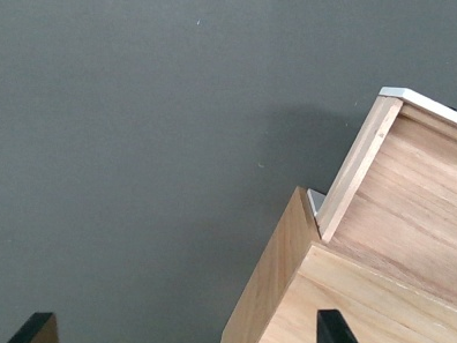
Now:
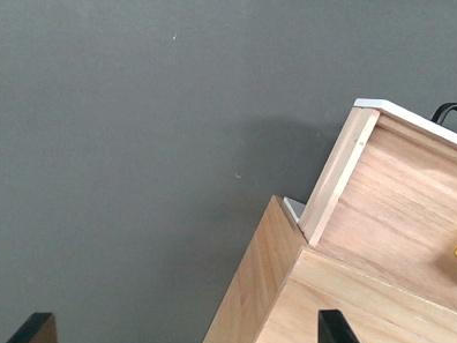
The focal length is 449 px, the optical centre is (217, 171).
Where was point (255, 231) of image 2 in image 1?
[278, 223]
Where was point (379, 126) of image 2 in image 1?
[404, 117]
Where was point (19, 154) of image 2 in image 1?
[47, 138]
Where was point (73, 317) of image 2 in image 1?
[97, 298]
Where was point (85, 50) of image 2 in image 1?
[110, 36]
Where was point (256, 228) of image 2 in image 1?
[279, 219]
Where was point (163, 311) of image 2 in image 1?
[183, 298]
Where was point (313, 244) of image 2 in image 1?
[326, 239]
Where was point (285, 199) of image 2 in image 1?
[309, 190]
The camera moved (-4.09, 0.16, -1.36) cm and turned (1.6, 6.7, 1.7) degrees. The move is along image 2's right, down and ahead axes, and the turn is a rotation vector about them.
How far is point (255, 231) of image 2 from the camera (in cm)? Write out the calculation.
In image 1: (278, 223)
Lens distortion: small
Without the rotation = (278, 223) rotated by (-1.6, -6.7, -1.7) degrees = (227, 234)
Parallax in x = 227 - 255 = -28 px
Pixels from centre = 227 - 217 = 10 px
Depth = (focal length * move right - pixels from centre * move ahead) / parallax = (449 * (-4.09) - 10 * (-1.36)) / (-28) = (-1836.41 - (-13.6)) / (-28) = -1822.81 / (-28) = 65.1 cm
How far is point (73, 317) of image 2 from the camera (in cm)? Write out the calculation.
In image 1: (97, 298)
Lens distortion: small
Without the rotation = (97, 298) rotated by (-1.6, -6.7, -1.7) degrees = (42, 321)
Parallax in x = 42 - 73 = -31 px
Pixels from centre = 42 - 217 = -175 px
Depth = (focal length * move right - pixels from centre * move ahead) / parallax = (449 * (-4.09) - (-175) * (-1.36)) / (-31) = (-1836.41 - 238) / (-31) = -2074.41 / (-31) = 66.9 cm
